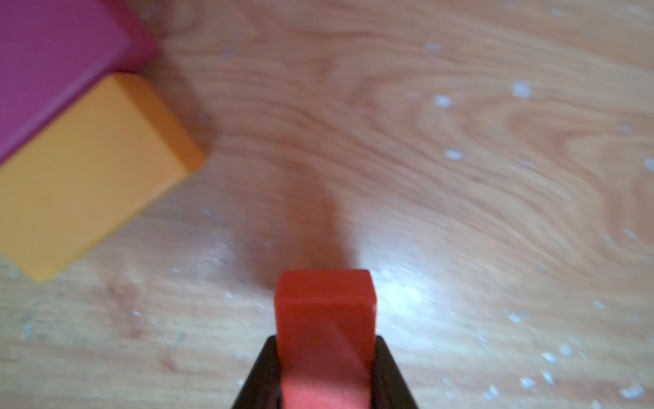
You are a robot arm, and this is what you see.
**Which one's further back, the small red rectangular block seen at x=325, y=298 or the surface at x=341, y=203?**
The surface at x=341, y=203

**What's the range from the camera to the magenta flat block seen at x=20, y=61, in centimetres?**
6.2cm

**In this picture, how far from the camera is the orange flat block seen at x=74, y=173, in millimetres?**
71mm

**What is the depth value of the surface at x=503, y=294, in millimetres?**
117mm

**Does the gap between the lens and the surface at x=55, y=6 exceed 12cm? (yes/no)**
No

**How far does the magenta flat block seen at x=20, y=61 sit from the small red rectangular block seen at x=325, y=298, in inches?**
3.6in

